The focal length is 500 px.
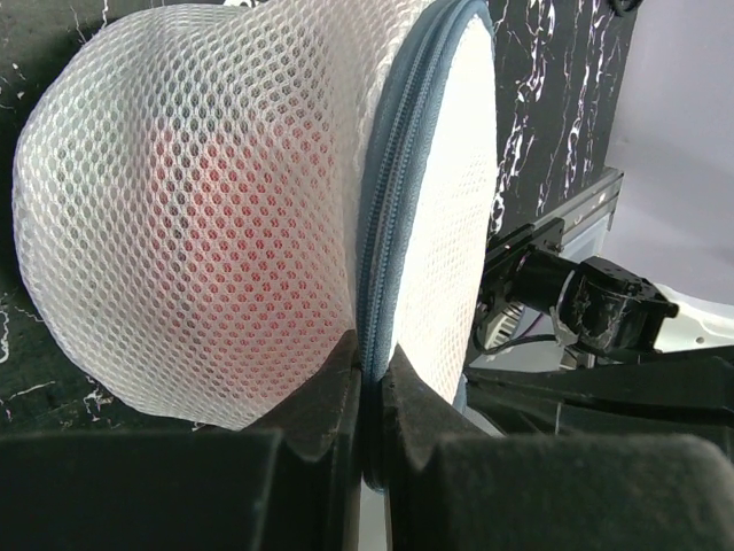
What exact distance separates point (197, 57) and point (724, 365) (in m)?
0.230

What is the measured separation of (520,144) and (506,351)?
25.8cm

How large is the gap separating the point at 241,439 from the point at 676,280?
0.802 m

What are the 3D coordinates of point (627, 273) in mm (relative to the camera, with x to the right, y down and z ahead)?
(244, -2, 455)

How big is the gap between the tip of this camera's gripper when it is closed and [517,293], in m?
0.409

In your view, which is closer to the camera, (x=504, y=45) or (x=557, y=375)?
(x=557, y=375)

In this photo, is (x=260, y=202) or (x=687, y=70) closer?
(x=260, y=202)

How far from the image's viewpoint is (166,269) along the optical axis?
14.5 cm

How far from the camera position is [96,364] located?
0.169 meters

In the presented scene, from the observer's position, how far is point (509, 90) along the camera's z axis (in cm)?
41.1

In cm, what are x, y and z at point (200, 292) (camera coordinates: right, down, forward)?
(-4.9, 0.5, 14.6)

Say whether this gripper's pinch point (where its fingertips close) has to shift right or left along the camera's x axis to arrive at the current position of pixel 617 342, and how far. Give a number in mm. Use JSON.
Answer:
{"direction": "right", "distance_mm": 228}

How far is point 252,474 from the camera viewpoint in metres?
0.033

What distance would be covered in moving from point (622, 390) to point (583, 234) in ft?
1.639

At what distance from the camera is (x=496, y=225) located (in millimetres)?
474

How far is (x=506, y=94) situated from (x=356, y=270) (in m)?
0.356

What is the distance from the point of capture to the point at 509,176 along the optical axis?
0.462 meters

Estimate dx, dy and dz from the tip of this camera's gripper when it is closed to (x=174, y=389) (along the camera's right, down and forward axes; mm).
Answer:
(-65, 19, 17)

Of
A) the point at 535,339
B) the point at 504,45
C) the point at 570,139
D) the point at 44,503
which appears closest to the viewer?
the point at 44,503

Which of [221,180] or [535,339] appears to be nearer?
[221,180]

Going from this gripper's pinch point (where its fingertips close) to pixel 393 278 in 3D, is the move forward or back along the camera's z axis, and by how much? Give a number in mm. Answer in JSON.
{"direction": "back", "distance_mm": 44}

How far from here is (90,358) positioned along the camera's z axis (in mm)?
169

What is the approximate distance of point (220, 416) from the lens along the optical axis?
0.169 meters

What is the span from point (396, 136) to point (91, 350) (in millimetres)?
128

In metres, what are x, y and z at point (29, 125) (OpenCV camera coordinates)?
(-0.105, -0.047, 0.156)

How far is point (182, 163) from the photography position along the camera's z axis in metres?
0.141

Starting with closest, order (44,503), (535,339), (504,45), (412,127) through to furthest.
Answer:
(44,503) < (412,127) < (504,45) < (535,339)
